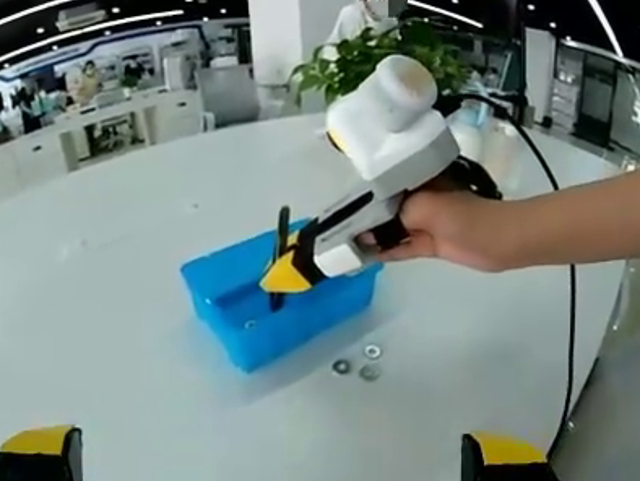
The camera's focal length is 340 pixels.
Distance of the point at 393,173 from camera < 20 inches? Yes
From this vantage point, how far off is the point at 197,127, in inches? Roughly 91.0 inches.
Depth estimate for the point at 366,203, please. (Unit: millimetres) I'd say 263 millimetres.
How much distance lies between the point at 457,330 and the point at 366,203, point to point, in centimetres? They're about 16.8 centimetres apart.
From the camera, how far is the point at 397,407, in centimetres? Somewhere near 25.1 centimetres.
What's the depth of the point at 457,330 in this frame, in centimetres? Roughly 32.4 centimetres.
